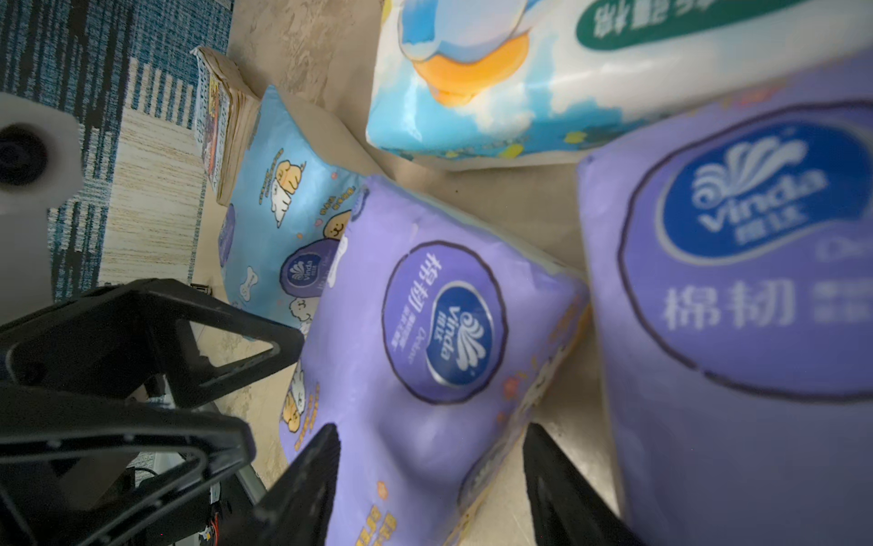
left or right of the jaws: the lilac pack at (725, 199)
Right for the lilac pack at (725, 199).
